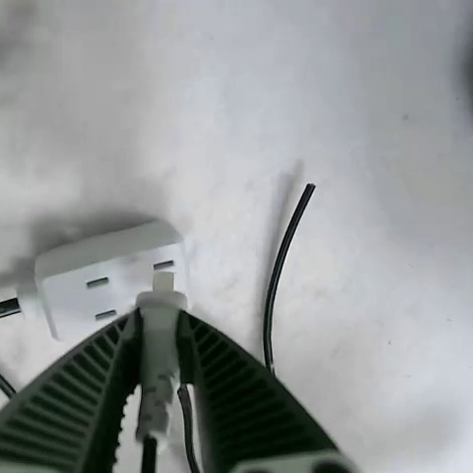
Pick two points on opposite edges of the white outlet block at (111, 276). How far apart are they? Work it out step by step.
Actual span ≈ 6.3 cm
Edge pixels: (23, 313), (182, 247)
Span in pixels = sqrt((182 - 23)^2 + (313 - 247)^2) = 172 px
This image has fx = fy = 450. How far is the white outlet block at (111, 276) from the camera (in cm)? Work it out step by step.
Depth = focal length * actual span / span in pixels = 450 * 6.3 / 172 = 16.5 cm
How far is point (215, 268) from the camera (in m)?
0.182
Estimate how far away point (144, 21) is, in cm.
14.2
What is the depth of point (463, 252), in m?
0.214
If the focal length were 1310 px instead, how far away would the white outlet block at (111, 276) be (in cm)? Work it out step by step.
Depth = focal length * actual span / span in pixels = 1310 * 6.3 / 172 = 48.0 cm
